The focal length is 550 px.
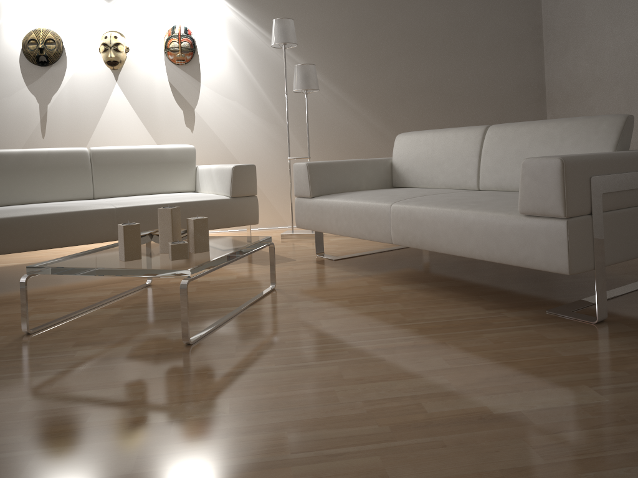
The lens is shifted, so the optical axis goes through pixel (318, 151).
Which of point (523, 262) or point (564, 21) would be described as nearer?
point (523, 262)

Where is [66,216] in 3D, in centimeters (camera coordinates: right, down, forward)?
(-134, 34, 290)

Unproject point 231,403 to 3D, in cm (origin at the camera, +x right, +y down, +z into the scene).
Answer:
(-22, 64, 139)

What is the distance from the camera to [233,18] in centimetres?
466

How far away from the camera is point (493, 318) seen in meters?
1.97

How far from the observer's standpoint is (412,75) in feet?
16.0

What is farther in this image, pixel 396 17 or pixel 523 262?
pixel 396 17

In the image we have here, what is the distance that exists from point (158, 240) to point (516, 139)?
1772 millimetres

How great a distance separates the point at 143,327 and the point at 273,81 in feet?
9.67

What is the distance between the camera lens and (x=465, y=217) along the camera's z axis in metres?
2.14

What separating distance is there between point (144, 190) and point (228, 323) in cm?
192

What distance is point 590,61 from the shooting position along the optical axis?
4.38 meters

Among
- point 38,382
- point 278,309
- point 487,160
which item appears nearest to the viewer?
point 38,382

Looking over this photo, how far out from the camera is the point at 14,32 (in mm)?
4417

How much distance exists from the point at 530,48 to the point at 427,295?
11.4ft

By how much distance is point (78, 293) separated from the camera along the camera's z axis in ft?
8.68

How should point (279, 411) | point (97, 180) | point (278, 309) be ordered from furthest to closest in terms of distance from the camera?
point (97, 180) → point (278, 309) → point (279, 411)

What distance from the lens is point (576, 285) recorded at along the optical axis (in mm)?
2369

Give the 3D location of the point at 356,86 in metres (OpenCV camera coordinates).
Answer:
(0.33, -0.58, 4.80)

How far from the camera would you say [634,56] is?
3.90 m

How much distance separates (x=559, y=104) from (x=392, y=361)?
3903mm

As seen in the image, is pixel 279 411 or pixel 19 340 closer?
pixel 279 411

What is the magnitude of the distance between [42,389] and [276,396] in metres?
0.67
